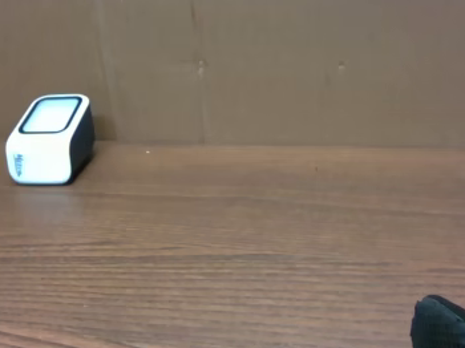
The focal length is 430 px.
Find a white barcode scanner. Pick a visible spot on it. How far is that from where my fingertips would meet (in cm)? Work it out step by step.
Where the fingertips would meet: pixel (206, 315), depth ≈ 9.5 cm
White barcode scanner: pixel (49, 140), depth ≈ 55.1 cm
Forward = object depth − fingertip depth = 55.1 − 9.5 = 45.6 cm
Right of the fingertips ≈ -20.2 cm
Down from the fingertips ≈ -5.7 cm
Total distance = √(forward² + right² + down²) = √(45.6² + (-20.2)² + (-5.7)²) = 50.2 cm
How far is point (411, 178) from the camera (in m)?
0.515
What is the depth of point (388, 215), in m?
0.447
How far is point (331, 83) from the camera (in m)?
0.578
